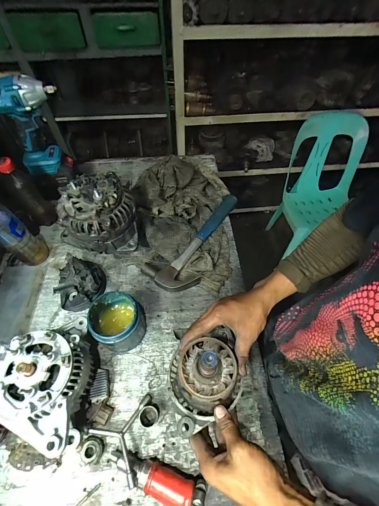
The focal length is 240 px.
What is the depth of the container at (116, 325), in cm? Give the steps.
Edges: (116, 291), (116, 353)
True size across the view ≈ 12.0 cm
Size in pixels = 353 - 291 = 62 px
Distance from the camera = focal length × true size / size in pixels = 240 × 12.0 / 62 = 46.5 cm
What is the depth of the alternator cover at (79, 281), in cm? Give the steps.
Edges: (88, 261), (70, 311)
True size across the view ≈ 11.8 cm
Size in pixels = √((88 - 70)² + (311 - 261)²) = 53 px
Distance from the camera = focal length × true size / size in pixels = 240 × 11.8 / 53 = 53.4 cm
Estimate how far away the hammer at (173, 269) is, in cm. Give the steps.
Edges: (145, 274), (236, 198)
True size across the view ≈ 30.2 cm
Size in pixels = √((236 - 145)² + (274 - 198)²) = 119 px
Distance from the camera = focal length × true size / size in pixels = 240 × 30.2 / 119 = 60.9 cm
